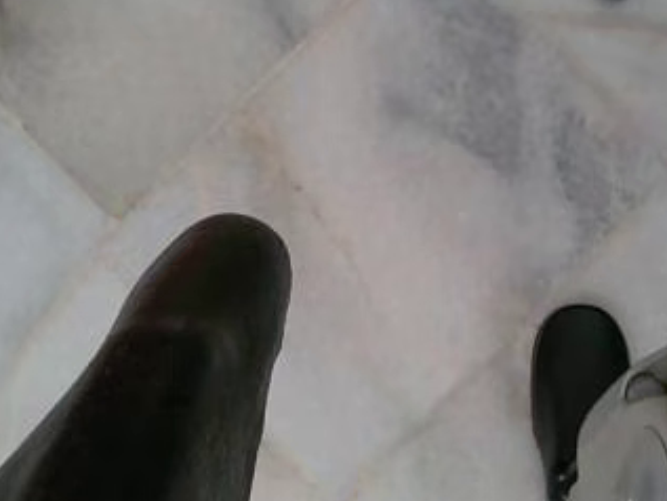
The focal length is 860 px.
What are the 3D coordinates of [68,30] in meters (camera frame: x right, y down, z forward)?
(-0.212, -0.177, 0.704)

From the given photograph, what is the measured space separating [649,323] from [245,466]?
56.5 cm

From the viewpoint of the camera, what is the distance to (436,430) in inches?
24.72

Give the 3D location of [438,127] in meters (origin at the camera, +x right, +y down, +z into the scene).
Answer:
(0.077, -0.094, 0.638)

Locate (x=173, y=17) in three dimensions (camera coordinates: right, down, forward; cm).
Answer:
(-12.7, -18.4, 68.6)

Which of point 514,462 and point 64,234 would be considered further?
point 64,234

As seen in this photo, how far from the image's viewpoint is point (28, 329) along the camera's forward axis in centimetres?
69.6

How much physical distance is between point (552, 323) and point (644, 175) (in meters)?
0.130

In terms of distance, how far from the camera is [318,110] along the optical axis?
658 millimetres

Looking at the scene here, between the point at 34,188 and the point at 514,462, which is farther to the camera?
the point at 34,188

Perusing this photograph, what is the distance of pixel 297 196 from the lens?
2.156 ft

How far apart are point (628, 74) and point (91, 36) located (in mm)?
420

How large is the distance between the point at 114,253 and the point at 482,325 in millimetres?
290

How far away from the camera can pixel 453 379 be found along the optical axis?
24.69 inches

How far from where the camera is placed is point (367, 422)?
63.9 centimetres

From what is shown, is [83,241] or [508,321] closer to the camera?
[508,321]

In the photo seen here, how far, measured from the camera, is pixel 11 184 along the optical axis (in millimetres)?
706

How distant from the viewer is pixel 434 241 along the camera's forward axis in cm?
63.5

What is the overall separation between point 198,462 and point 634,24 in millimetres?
621

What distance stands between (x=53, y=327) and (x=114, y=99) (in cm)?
18.4

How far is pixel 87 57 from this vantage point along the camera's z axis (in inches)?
27.52
